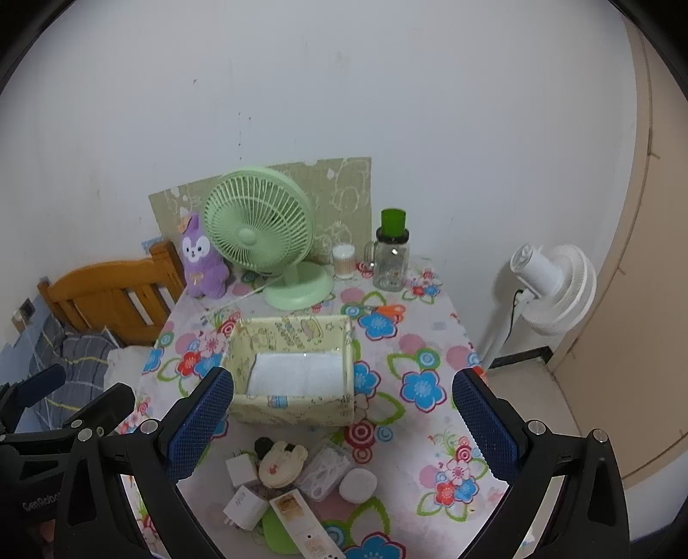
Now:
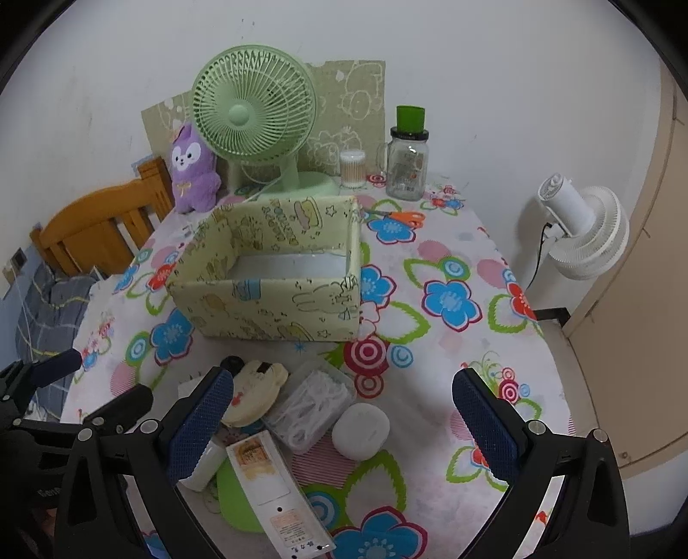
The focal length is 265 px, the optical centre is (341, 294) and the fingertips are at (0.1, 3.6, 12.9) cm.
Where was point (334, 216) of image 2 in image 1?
[332, 330]
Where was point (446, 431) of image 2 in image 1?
[416, 483]
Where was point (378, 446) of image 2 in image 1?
[370, 494]
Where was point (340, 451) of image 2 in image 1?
[345, 498]
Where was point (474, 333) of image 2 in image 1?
[439, 413]
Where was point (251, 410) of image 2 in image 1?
[285, 477]
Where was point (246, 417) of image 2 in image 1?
[282, 482]
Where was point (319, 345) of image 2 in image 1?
[326, 428]
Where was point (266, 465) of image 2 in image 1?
[298, 510]
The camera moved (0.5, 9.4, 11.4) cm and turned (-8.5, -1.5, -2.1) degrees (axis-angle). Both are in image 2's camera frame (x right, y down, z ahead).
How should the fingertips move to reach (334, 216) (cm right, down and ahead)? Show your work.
Match in image 1: (332, 330)
Lens distortion: small
Corrected for the turn = (332, 330) rotated by (8.5, 1.5, 2.1) degrees = (338, 290)
Disparity in y = 290 - 216 = 74 px
Pixels from centre = 290 - 294 = -4 px
Depth = (focal length * move down - pixels from centre * move ahead) / disparity = (265 * 9.4 - (-4) * 11.4) / 74 = (2491 - (-45.6)) / 74 = 2536.6 / 74 = 34.3 cm
Right of the camera: about -1.0 cm
Down from the camera: about -10.3 cm
Offset = (right, down, depth) - fingertips = (-1.0, -10.3, 34.3) - (0.1, 3.6, 12.9) = (-1.1, -13.9, 21.4) cm
Would closing now pinch that exact spot? no
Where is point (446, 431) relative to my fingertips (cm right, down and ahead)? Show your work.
Match in image 1: (416, 483)
Lens distortion: too large to triangulate
Depth: about 21.6 cm
Right of the camera: about 10.0 cm
Down from the camera: about 13.2 cm
Offset = (right, down, depth) - fingertips = (10.0, 13.2, 21.6) - (0.1, 3.6, 12.9) = (9.9, 9.6, 8.7) cm
Would closing now pinch that exact spot? no
